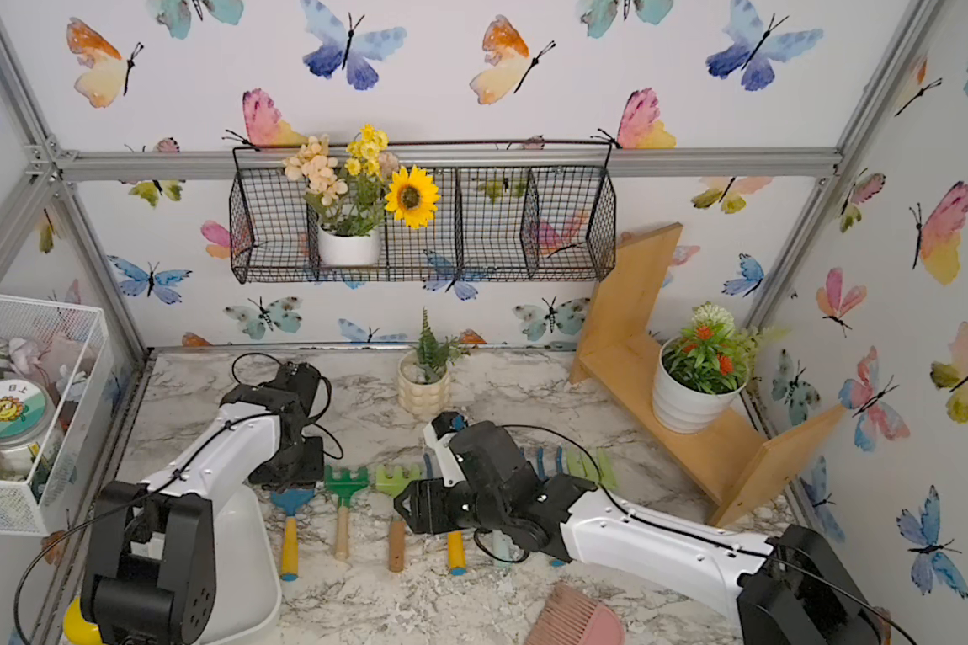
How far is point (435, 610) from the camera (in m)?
0.911
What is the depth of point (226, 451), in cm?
60.3
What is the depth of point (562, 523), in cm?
61.1
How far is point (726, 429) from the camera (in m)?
1.015
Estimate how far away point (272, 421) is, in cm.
67.3
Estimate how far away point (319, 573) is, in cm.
94.6
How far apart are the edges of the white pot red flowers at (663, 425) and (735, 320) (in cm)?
18.3
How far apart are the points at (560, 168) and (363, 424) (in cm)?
52.4
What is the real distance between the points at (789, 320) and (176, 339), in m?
1.161
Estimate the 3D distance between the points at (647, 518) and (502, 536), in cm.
40.8
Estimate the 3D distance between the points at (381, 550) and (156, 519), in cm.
47.5
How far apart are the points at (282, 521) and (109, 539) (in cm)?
48.3
